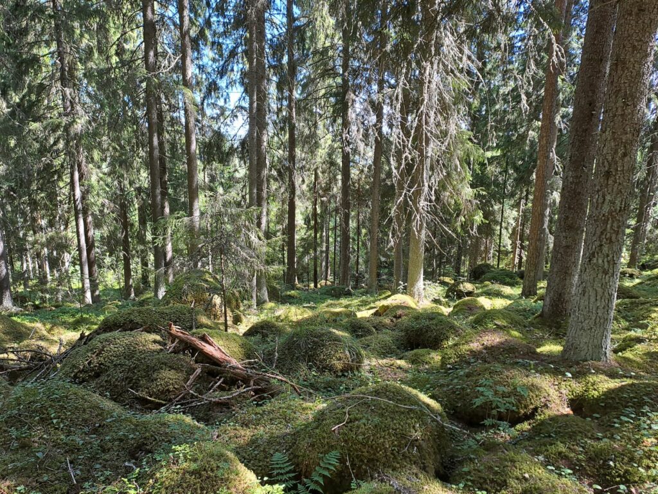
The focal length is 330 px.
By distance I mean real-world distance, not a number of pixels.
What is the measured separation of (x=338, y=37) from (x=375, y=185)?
601cm

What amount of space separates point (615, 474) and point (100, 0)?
51.7ft

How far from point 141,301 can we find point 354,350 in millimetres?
9895

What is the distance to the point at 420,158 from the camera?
25.7 feet

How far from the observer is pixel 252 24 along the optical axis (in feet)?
35.3

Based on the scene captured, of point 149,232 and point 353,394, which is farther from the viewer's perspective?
point 149,232

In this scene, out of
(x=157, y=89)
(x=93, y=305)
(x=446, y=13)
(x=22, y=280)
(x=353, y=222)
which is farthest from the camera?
(x=353, y=222)

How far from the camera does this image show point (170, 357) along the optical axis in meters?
4.21

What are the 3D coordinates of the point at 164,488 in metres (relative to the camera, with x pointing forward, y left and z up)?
(2.01, 1.00, -1.47)

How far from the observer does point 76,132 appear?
477 inches

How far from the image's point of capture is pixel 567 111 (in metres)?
15.2

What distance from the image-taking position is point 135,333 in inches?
189

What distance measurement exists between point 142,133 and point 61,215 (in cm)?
710

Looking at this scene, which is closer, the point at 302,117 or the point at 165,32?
the point at 165,32

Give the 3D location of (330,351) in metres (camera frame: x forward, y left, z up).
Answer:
(5.04, -0.02, -1.59)

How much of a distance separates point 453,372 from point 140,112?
15.7 meters

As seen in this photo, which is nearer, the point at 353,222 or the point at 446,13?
the point at 446,13

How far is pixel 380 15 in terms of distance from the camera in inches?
246

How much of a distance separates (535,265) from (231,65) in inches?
512

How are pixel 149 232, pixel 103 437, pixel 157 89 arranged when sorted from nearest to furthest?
1. pixel 103 437
2. pixel 157 89
3. pixel 149 232

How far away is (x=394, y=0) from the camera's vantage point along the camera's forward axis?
5.71 m

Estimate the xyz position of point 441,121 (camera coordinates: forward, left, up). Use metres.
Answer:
(7.10, -2.41, 2.70)

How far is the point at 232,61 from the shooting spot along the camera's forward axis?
484 inches
